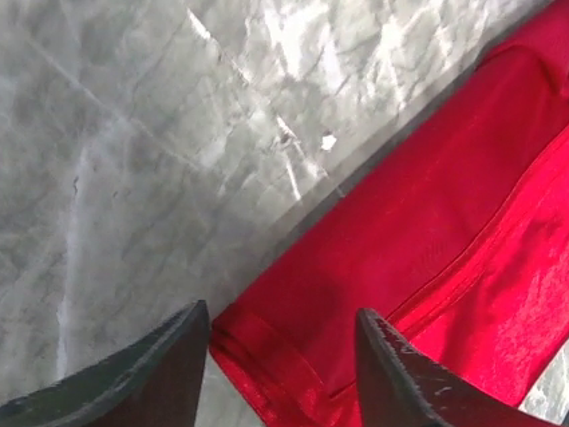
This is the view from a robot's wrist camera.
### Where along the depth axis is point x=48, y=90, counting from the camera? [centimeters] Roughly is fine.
13

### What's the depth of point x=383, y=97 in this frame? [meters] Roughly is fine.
0.19

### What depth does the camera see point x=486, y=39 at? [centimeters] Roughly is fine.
22

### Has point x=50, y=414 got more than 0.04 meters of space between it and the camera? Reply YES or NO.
YES

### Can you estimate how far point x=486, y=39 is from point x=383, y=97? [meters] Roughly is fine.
0.06

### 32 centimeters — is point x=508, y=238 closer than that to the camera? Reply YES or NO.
YES

